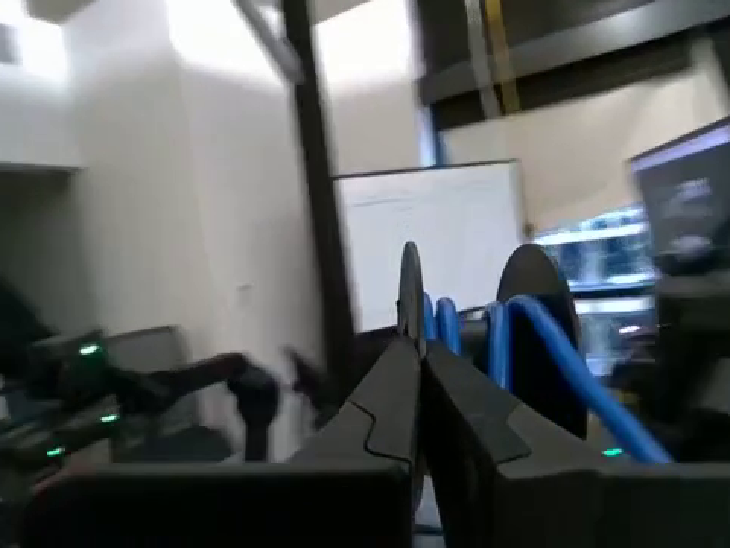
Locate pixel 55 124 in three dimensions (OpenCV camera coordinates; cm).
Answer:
(-192.3, -93.0, 305.3)

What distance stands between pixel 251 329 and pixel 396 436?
3045 mm

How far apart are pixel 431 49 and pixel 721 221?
2.99 m

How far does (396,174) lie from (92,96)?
1991 mm

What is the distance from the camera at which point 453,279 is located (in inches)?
123.10

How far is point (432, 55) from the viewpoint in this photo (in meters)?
3.45

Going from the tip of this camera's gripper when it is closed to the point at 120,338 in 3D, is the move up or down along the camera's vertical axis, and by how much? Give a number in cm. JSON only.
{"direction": "down", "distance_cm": 32.0}

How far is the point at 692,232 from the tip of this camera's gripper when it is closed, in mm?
1097

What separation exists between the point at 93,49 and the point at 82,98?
310 mm

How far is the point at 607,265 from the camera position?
3171mm

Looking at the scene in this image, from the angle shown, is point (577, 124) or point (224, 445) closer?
point (224, 445)

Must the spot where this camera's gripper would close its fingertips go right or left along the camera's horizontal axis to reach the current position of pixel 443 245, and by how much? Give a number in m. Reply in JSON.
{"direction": "right", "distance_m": 0.483}

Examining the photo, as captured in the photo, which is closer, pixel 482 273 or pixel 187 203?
pixel 187 203

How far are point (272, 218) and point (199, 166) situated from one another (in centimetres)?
55.8

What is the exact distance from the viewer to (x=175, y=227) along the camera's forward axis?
114.13 inches

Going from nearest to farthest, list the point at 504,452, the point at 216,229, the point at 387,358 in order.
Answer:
the point at 504,452 → the point at 387,358 → the point at 216,229

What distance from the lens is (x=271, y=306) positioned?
3.13m

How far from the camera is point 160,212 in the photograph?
9.656ft

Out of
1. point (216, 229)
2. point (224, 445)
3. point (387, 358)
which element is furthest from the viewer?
point (216, 229)

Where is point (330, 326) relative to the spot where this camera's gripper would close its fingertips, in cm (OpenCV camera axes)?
(-5.8, 5.2, 55.2)

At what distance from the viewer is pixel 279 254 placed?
10.432 feet

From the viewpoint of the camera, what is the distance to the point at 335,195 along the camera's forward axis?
0.65 metres

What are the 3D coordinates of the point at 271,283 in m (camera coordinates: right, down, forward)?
(-0.593, 0.064, 3.132)

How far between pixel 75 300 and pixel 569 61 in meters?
3.53

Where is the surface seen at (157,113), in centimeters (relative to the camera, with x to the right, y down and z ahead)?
(-121.3, -93.7, 287.3)

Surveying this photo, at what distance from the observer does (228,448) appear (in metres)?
2.53

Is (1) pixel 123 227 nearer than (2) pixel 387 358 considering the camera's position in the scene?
No
